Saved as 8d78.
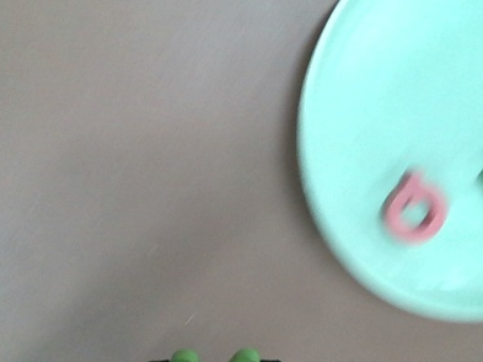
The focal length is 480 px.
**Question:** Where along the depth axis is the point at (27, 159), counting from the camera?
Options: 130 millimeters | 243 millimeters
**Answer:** 243 millimeters

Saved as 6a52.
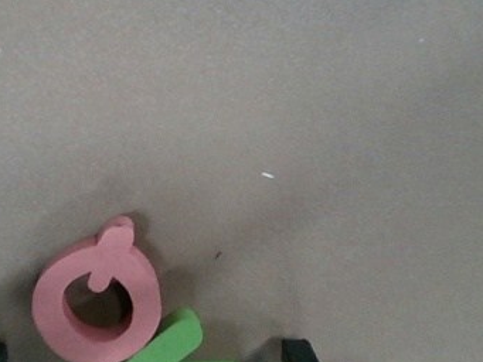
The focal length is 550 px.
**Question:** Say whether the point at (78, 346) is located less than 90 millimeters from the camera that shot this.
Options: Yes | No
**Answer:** No

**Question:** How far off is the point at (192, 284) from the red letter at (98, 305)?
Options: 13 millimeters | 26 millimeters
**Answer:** 26 millimeters

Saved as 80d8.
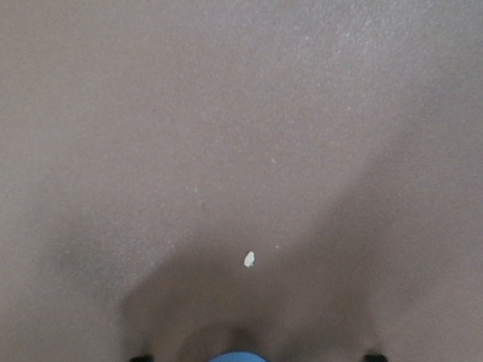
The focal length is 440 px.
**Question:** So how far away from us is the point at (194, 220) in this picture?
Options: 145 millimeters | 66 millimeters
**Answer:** 145 millimeters

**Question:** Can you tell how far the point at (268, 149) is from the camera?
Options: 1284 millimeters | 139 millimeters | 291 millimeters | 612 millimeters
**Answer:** 139 millimeters

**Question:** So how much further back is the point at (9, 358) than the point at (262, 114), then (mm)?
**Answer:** 23 millimeters

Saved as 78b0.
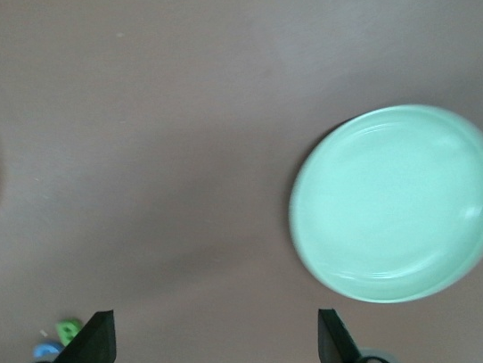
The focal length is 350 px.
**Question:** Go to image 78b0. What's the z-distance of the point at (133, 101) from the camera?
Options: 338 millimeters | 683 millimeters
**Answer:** 338 millimeters

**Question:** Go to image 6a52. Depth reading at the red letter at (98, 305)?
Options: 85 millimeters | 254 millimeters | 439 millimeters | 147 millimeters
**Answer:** 147 millimeters

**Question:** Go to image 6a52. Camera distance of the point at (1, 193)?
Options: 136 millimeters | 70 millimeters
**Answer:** 136 millimeters

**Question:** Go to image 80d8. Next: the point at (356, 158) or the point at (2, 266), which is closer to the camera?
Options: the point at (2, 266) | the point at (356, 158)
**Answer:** the point at (356, 158)

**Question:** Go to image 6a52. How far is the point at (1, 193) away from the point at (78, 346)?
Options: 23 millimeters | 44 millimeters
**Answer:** 44 millimeters

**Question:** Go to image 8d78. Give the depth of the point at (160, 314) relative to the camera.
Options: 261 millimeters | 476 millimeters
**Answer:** 261 millimeters

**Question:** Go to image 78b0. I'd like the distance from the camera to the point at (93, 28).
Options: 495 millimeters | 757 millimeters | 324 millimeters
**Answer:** 324 millimeters

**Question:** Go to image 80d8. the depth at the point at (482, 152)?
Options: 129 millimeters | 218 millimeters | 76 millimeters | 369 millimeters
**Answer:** 129 millimeters

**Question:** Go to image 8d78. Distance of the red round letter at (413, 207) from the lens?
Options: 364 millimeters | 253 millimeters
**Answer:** 253 millimeters

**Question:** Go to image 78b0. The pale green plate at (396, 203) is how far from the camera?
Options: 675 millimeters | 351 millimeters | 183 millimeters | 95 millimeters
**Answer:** 351 millimeters

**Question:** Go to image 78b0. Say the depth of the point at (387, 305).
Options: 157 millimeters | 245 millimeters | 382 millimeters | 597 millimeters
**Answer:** 382 millimeters

